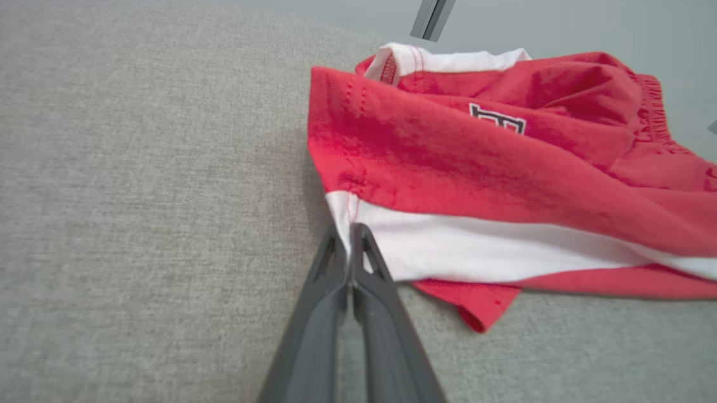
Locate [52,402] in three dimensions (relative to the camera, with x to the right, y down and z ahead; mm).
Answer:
(-72, 47, 68)

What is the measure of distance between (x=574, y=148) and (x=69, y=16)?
0.28 metres

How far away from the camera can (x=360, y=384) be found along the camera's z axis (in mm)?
88

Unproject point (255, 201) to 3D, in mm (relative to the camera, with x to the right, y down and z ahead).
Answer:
(-39, 0, 117)

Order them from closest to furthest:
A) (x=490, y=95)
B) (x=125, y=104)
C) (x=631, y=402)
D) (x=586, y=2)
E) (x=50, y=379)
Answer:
(x=50, y=379) < (x=631, y=402) < (x=125, y=104) < (x=490, y=95) < (x=586, y=2)

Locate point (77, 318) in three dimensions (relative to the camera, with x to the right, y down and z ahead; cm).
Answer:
(-7.5, 3.1, 8.0)

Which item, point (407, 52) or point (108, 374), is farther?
point (407, 52)

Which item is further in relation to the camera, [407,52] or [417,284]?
[407,52]

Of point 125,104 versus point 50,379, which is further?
point 125,104

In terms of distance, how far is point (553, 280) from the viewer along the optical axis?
12.8 centimetres

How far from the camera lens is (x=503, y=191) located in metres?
0.12

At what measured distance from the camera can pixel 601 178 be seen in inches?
4.81

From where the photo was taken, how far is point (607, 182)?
12.3 cm

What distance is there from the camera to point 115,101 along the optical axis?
13.4 cm

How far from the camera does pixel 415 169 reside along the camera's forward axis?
0.12 metres

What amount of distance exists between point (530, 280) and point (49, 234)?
167 mm

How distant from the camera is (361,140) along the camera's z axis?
0.12 m

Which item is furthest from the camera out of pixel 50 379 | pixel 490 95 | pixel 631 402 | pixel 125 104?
pixel 490 95

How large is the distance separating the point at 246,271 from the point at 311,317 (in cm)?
4.3

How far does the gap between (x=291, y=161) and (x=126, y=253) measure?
0.225 feet

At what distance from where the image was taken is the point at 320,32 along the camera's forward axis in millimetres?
254

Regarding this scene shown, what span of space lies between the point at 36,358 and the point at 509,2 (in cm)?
77.4
